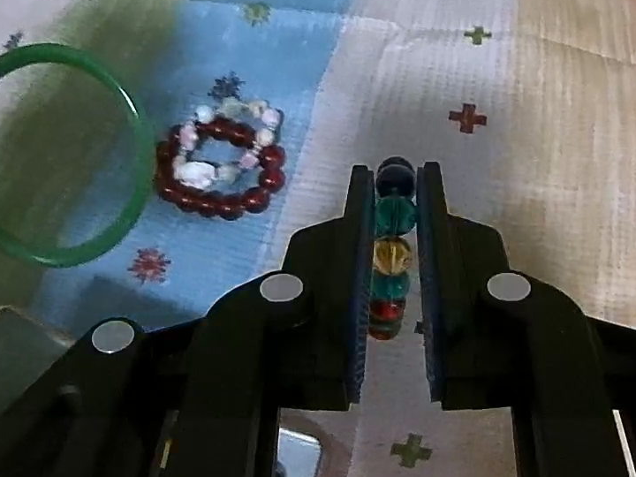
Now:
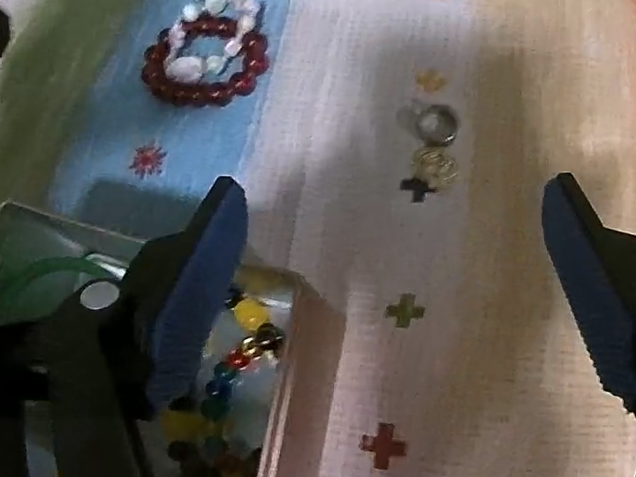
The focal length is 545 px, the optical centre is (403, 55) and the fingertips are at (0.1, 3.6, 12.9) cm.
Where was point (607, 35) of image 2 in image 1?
[631, 184]
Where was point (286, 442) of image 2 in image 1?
out of view
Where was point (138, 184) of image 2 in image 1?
[138, 289]
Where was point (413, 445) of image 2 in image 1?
out of view
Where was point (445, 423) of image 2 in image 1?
out of view
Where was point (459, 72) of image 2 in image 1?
[481, 215]
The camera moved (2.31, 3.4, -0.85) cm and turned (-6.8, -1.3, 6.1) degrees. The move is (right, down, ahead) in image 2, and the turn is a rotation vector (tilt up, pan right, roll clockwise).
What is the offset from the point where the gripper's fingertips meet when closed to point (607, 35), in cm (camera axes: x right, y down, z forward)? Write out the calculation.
Match in image 1: (631, 184)
Lens distortion: too large to triangulate
Depth by eye ≈ 27.7 cm
Right of the camera ≈ 10.9 cm
Down from the camera ≈ -1.1 cm
From the fingertips = (right, down, depth) − fingertips = (10.9, -1.1, 27.7) − (0.1, 3.6, 12.9) = (10.8, -4.7, 14.8) cm
Between the fingers? no
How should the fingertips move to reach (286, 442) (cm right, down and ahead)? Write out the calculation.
Match in image 1: out of view, so can't triangulate
Depth by eye ≈ 13.4 cm
Right of the camera ≈ -3.6 cm
Down from the camera ≈ 11.9 cm
From the fingertips = (right, down, depth) − fingertips = (-3.6, 11.9, 13.4) − (0.1, 3.6, 12.9) = (-3.7, 8.3, 0.5) cm
Between the fingers? no
